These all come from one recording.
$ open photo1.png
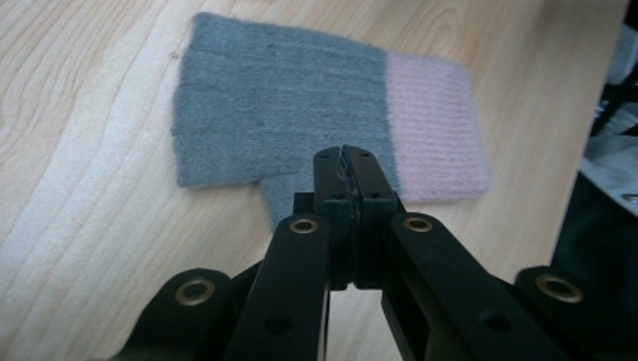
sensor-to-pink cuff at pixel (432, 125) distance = 17.3 centimeters.
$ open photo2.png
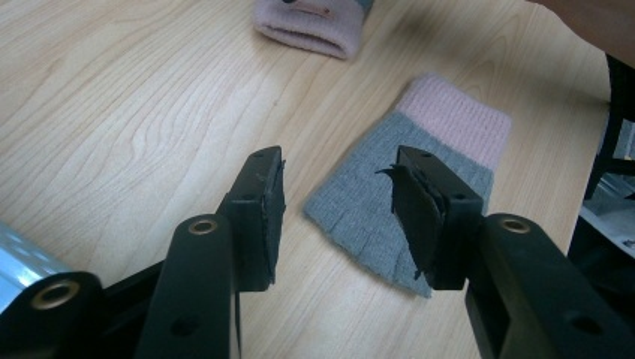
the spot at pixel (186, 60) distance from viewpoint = 22.2 centimeters.
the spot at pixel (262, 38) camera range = 24.3 centimeters.
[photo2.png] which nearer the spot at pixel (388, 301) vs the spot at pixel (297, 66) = The spot at pixel (388, 301).
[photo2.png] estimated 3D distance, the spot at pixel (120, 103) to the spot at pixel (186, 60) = 5.2 centimeters.
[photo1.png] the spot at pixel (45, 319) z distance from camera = 13.0 centimeters.
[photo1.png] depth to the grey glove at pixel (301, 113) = 16.1 centimeters.
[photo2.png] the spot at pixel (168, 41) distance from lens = 22.5 centimeters.
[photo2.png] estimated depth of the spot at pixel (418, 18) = 28.7 centimeters.
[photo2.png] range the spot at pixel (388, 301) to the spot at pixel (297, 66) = 17.4 centimeters.
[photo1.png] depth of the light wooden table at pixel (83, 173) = 14.4 centimeters.
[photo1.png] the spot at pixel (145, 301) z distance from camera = 13.9 centimeters.
